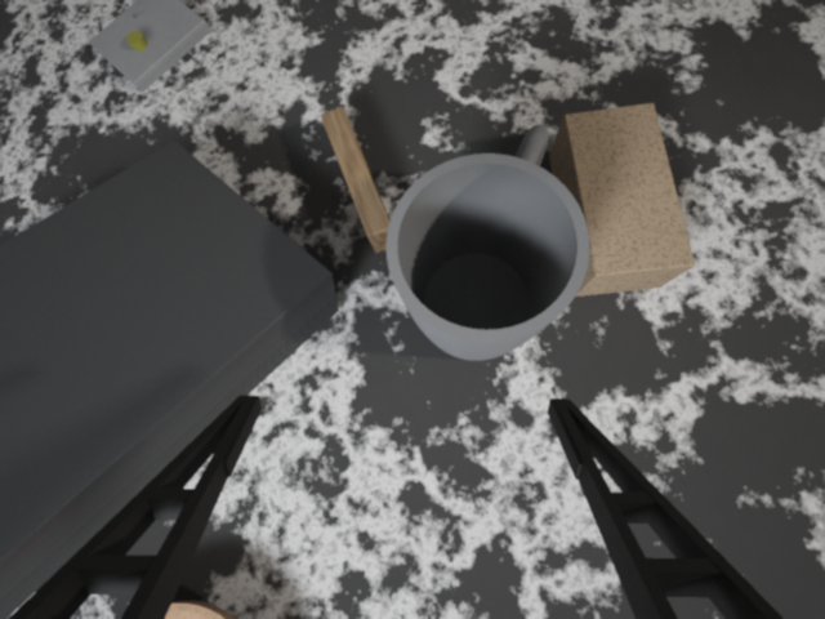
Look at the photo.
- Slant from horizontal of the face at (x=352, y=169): 0 degrees
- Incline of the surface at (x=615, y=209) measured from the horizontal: 0 degrees
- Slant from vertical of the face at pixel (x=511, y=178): 0 degrees
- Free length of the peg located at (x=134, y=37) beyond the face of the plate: 6 millimeters
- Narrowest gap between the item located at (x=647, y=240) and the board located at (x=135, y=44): 279 millimeters
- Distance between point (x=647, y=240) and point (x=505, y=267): 76 millimeters
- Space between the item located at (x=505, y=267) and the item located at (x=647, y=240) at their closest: 19 millimeters
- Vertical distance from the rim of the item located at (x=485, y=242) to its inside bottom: 91 millimeters
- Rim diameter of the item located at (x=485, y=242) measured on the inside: 69 millimeters
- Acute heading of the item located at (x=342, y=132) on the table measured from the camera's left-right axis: 69 degrees
